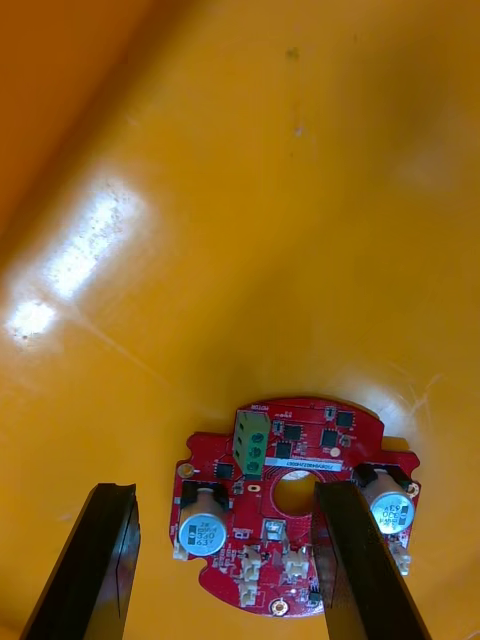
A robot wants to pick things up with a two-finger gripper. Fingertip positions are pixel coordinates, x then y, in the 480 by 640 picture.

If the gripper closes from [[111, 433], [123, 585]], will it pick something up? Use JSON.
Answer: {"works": false, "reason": "misses"}

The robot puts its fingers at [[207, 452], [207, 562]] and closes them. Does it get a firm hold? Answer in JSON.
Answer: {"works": true}

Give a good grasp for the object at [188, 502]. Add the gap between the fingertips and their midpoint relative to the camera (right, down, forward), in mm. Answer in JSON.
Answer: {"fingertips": [[149, 507], [260, 510]], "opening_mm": 40, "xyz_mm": [-9, 71, 140]}

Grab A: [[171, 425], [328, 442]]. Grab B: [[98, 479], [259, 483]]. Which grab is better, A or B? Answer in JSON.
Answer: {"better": "A", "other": "slips"}

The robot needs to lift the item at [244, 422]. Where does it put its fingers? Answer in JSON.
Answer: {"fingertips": [[205, 435], [294, 443]]}

